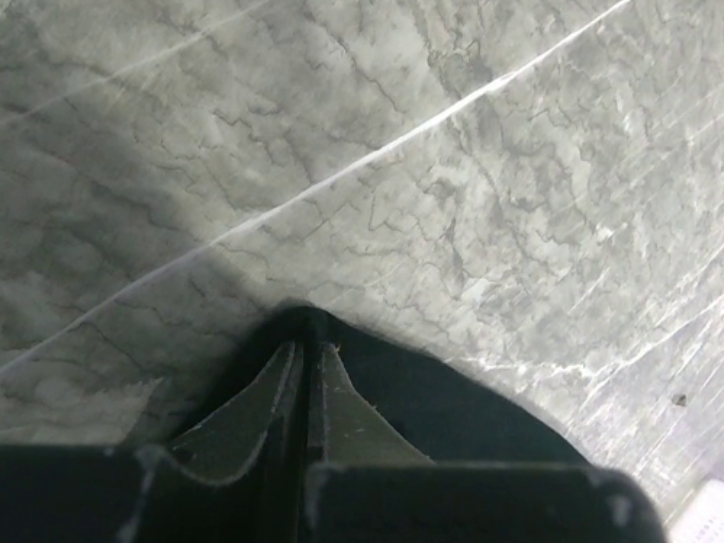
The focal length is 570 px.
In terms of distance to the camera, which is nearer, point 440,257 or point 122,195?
point 122,195

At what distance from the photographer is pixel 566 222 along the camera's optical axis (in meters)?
0.217

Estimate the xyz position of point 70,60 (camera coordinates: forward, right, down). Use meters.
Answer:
(0.090, -0.047, -0.034)

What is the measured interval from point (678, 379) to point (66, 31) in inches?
18.35

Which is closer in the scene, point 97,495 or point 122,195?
point 97,495

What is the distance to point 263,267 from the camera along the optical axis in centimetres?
13.4

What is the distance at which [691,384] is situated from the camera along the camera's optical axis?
0.468m

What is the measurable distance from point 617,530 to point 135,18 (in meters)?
0.099

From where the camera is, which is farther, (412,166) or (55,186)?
(412,166)

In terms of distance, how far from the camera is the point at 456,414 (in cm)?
21.7

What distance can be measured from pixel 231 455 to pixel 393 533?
49mm

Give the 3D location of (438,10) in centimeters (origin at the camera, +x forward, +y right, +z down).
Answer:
(13.3, 1.8, -6.0)

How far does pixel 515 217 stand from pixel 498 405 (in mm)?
93

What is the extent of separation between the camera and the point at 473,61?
0.148 meters

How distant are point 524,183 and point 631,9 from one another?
0.062 meters

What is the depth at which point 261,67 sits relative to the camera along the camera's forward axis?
11.2cm

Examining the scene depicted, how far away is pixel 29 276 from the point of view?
0.100m

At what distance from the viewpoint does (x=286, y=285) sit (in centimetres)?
14.2

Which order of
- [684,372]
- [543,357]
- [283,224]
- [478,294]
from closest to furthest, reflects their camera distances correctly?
1. [283,224]
2. [478,294]
3. [543,357]
4. [684,372]

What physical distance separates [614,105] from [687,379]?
1.097 feet

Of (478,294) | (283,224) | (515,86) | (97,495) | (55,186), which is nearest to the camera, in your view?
(97,495)

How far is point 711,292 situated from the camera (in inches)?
15.05

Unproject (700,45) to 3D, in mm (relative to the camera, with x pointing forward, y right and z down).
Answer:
(219, 126, -84)
